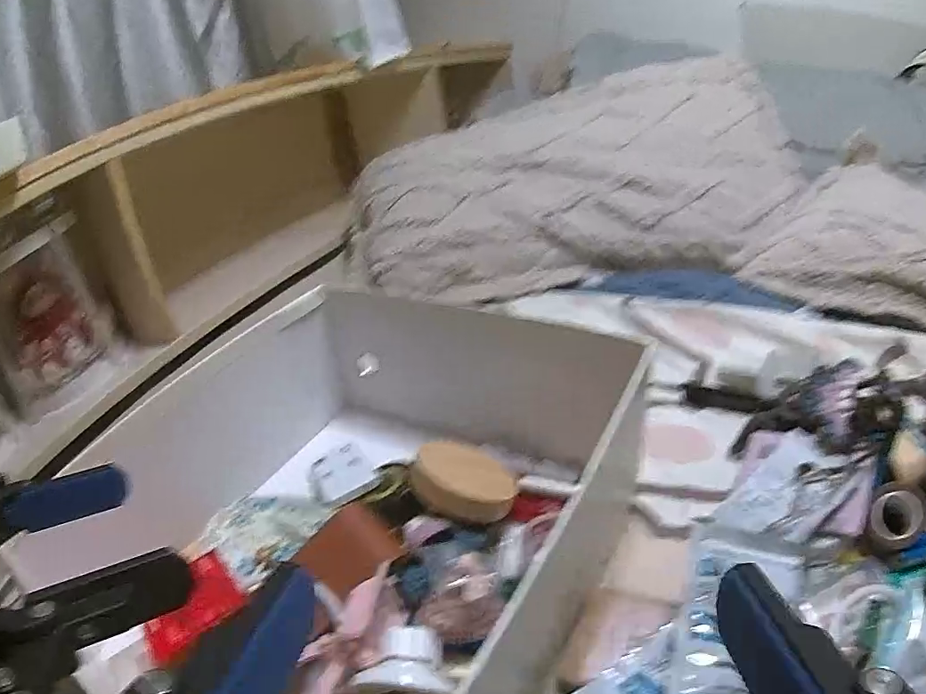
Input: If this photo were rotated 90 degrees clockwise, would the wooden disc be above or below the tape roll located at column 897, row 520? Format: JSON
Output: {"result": "above"}
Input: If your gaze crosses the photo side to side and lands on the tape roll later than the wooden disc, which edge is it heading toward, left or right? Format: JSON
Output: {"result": "right"}
